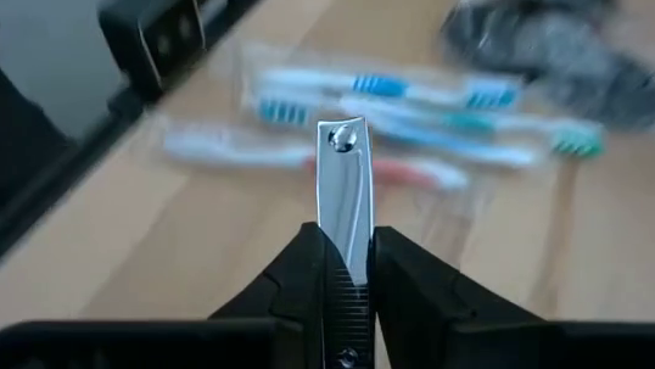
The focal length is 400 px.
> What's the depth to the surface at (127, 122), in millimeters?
209 millimeters
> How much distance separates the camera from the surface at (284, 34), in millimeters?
266 millimeters
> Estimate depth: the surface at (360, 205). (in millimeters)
103 millimeters
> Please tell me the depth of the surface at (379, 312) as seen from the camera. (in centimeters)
9.3 centimeters
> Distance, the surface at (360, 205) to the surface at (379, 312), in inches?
1.0 inches
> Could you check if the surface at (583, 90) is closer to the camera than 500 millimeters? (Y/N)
Y
